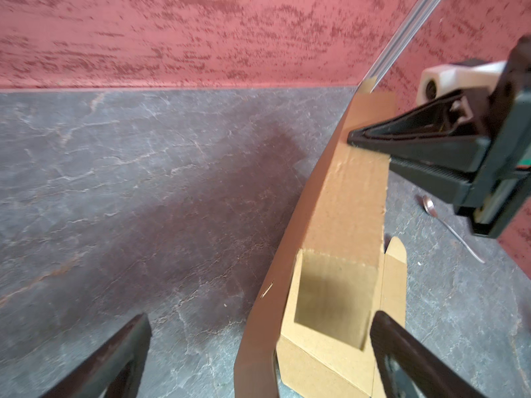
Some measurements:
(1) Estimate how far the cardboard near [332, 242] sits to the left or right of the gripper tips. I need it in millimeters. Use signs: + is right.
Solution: 38
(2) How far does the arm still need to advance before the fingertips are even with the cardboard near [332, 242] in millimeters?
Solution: 31
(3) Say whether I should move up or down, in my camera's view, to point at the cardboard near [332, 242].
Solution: up
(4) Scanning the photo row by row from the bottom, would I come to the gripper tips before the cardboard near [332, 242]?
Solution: yes
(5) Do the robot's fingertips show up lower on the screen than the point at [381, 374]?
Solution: no
